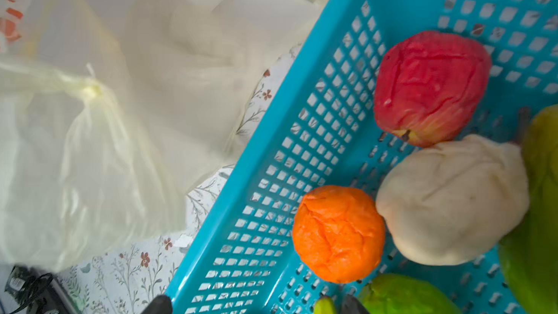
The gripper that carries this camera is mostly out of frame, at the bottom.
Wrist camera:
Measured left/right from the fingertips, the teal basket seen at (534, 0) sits 155 mm to the right.
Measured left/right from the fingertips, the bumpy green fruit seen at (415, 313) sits 95 mm to the right.
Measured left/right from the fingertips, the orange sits 61 mm to the right.
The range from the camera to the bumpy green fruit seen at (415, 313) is 148 mm.
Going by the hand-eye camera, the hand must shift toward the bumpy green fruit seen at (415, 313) down.
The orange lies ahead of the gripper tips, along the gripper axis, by 81 mm.
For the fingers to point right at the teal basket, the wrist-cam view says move up.
